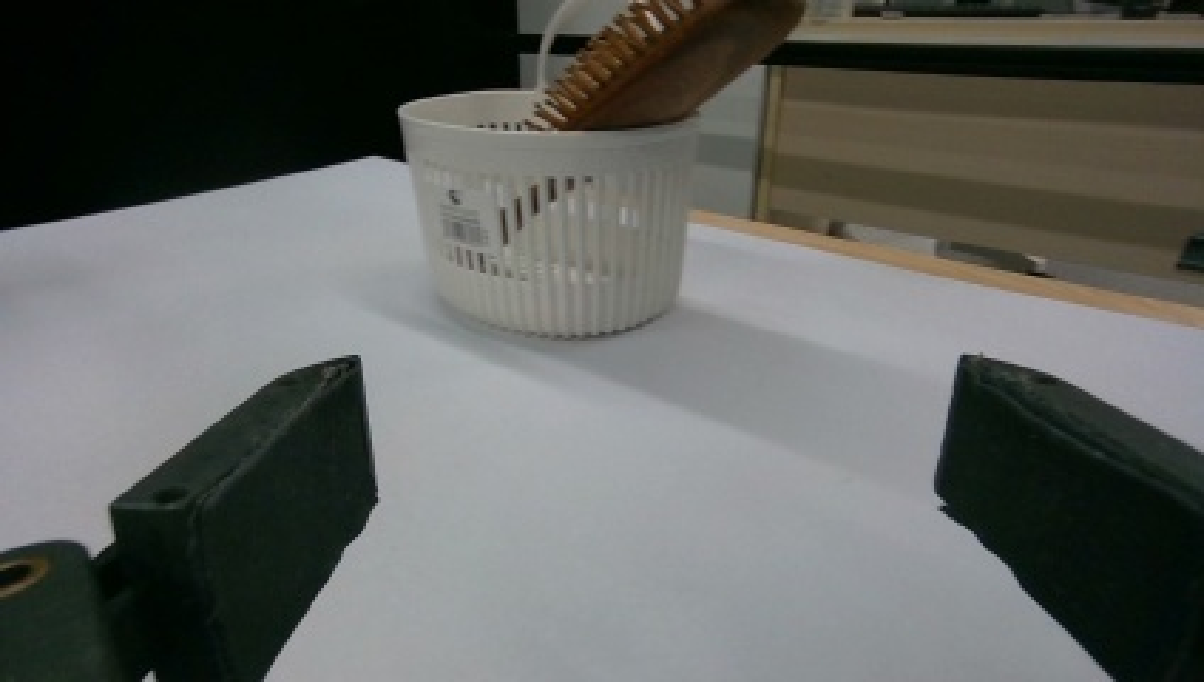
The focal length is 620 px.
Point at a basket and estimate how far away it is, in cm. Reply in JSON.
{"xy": [555, 208], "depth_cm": 27.4}
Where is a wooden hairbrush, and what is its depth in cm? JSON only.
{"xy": [674, 49], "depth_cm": 22.5}
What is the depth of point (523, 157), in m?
0.26
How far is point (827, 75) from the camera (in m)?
1.32
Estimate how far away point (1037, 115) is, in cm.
113.9
